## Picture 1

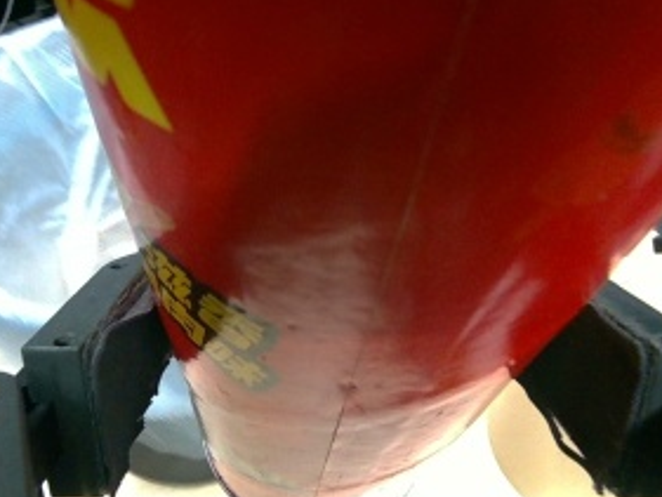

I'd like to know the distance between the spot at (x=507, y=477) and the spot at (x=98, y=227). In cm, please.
37.1 cm
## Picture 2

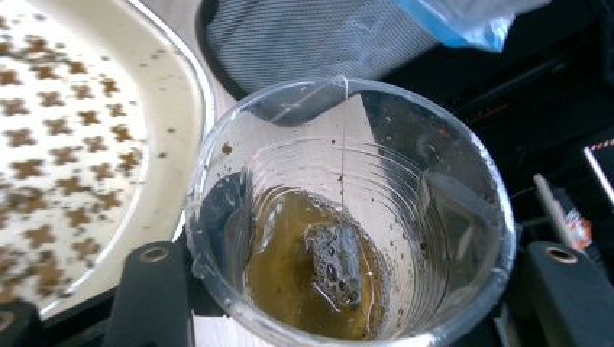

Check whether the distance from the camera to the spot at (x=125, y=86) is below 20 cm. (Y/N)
Y
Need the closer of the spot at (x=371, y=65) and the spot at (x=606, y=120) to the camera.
the spot at (x=371, y=65)
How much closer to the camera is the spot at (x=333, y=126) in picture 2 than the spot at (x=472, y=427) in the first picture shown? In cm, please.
32.4 cm
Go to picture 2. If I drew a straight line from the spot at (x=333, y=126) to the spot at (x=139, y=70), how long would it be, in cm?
9.0 cm
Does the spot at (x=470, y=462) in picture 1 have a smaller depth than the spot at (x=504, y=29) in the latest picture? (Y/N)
N
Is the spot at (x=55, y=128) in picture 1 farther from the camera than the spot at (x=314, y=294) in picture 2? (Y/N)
Y
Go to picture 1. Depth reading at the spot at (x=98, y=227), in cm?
36.4 cm
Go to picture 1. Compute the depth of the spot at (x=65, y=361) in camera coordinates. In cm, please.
6.7 cm
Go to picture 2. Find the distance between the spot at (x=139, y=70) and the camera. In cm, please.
13.6 cm
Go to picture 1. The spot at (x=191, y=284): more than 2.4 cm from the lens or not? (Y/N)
Y
